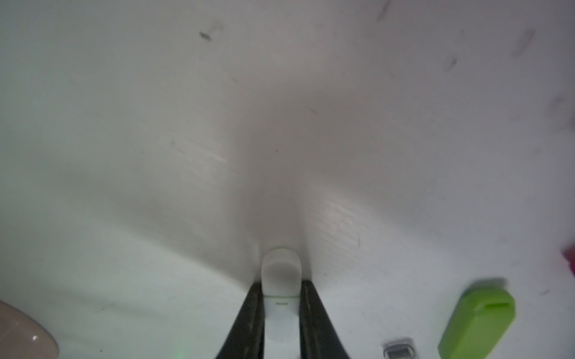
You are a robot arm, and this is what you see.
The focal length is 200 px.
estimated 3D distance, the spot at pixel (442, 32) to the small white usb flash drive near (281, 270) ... 3 inches
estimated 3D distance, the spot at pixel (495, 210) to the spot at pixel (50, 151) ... 6 inches
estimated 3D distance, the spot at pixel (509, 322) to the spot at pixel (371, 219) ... 3 inches
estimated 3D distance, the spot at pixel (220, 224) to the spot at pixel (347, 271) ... 2 inches
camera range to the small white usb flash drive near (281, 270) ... 3 inches
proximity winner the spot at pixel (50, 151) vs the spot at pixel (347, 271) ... the spot at pixel (50, 151)
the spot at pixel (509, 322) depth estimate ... 4 inches
